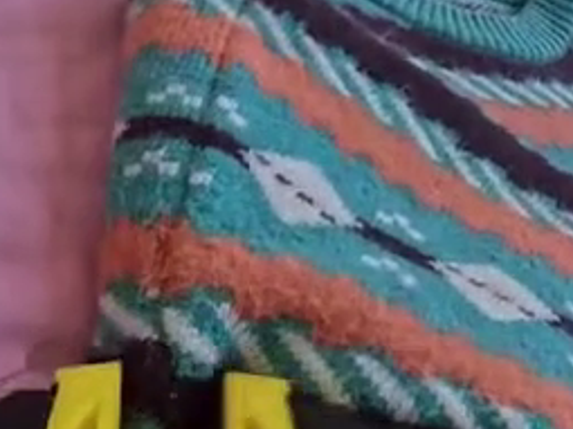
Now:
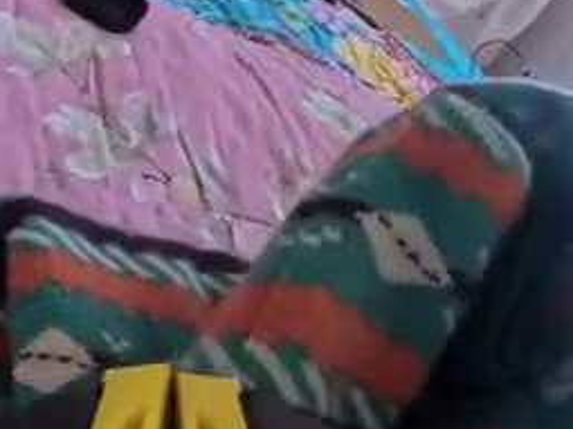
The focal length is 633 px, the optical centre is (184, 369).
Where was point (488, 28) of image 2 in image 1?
out of view
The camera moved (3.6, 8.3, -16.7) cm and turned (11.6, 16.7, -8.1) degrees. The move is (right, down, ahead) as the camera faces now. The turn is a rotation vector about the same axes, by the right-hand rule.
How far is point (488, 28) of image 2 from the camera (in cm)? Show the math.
Same point in image 1: out of view, so can't triangulate
Depth ≈ 164.9 cm
